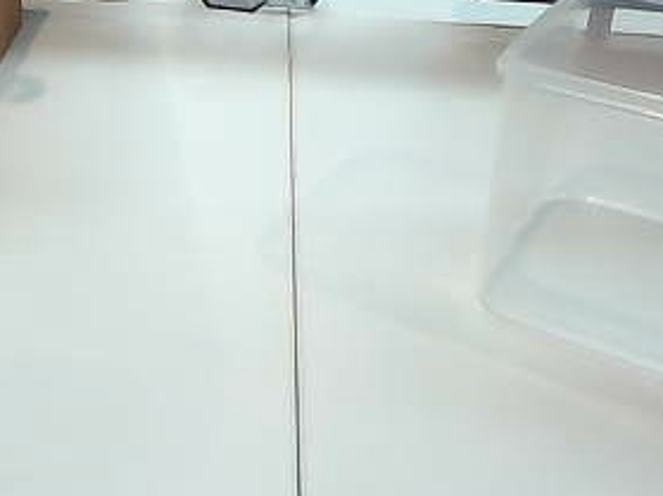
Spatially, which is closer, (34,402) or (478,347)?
(34,402)

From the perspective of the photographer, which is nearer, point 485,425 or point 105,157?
point 485,425

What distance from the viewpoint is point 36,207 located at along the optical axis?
475 millimetres

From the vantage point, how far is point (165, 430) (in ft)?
1.176

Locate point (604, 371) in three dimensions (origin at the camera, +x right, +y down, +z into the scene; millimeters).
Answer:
(100, 45, 418)

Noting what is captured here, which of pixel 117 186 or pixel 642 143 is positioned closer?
pixel 642 143

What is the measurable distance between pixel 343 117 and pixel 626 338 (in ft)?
0.708

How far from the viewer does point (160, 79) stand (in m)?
0.616

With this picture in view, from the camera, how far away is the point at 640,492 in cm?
36.2

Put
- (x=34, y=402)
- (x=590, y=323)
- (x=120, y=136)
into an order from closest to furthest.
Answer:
1. (x=34, y=402)
2. (x=590, y=323)
3. (x=120, y=136)

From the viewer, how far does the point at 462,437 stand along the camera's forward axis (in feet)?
1.231

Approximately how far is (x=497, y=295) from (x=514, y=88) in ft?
0.291

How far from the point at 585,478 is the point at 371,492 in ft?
0.234

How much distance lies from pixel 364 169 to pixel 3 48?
240mm

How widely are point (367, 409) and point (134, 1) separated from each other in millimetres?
442

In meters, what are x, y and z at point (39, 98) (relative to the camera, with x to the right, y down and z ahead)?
(-0.160, -0.082, 0.576)

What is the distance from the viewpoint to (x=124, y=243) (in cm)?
45.7

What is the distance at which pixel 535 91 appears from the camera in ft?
1.339

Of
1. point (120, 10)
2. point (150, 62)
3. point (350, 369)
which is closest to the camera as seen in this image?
point (350, 369)

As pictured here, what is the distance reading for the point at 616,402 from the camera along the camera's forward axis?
1.321 feet

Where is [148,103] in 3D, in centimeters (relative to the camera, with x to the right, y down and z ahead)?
(-10.0, -8.0, 58.4)

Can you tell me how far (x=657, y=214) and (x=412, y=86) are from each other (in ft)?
0.591

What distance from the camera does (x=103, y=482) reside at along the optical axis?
33.4 centimetres
